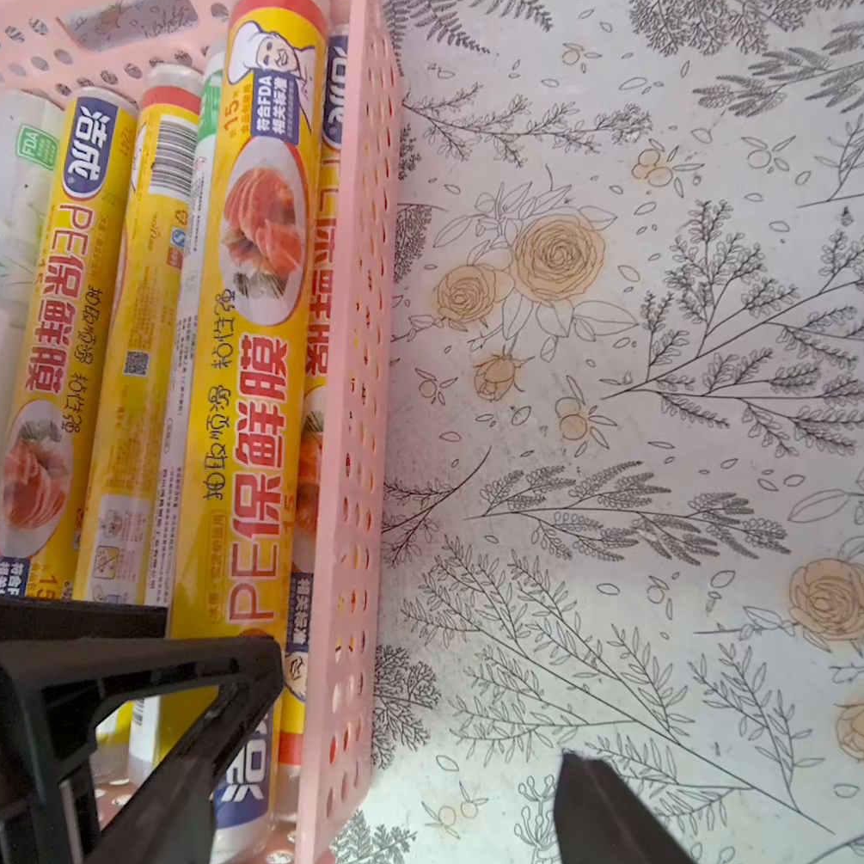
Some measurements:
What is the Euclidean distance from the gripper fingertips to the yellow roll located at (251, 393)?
Something like 14.1 cm.
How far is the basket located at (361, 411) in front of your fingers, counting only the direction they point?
Close to 13.8 cm.
